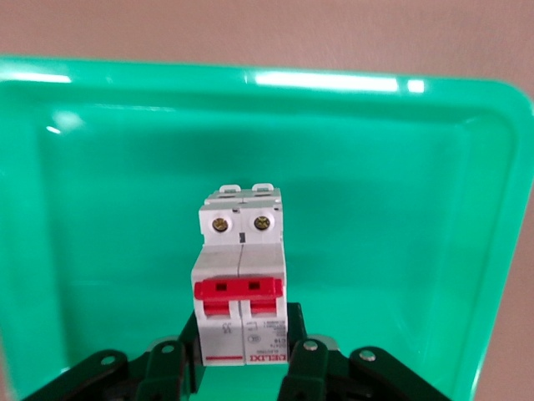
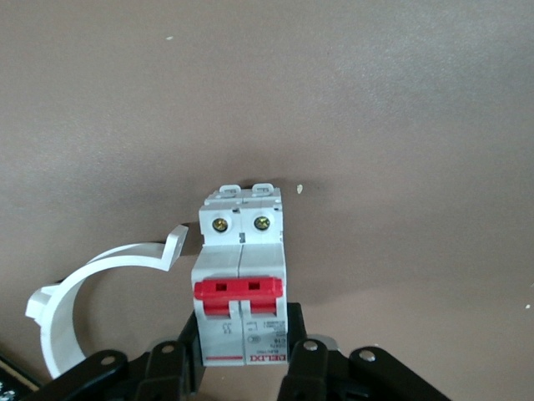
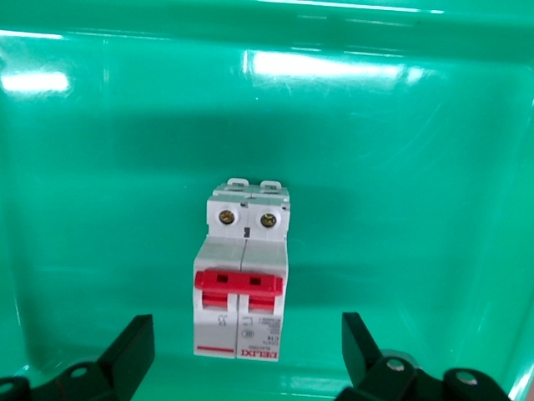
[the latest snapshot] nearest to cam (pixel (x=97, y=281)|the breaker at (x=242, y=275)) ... breaker at (x=242, y=275)
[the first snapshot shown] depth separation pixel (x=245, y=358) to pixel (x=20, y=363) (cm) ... 10.0
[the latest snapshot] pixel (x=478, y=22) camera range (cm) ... 13.3
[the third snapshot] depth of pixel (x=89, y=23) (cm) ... 15.0
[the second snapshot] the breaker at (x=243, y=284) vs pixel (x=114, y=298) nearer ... breaker at (x=243, y=284)
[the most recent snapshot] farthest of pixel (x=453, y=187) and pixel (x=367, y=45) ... pixel (x=453, y=187)
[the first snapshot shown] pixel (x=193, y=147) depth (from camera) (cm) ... 21.2
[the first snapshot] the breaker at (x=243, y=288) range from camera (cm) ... 12.4
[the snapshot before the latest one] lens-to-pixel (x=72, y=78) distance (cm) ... 17.4
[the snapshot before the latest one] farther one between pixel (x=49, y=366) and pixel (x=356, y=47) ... pixel (x=49, y=366)
